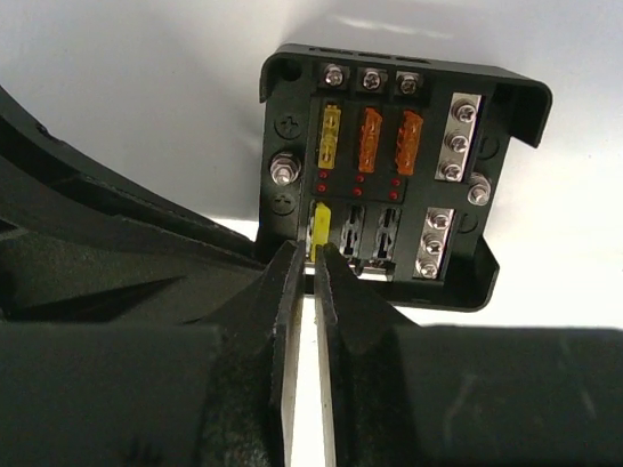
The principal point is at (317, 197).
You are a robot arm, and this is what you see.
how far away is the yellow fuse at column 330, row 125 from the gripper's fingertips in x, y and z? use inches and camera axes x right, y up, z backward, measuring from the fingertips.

(0.4, 1.6, 0.4)

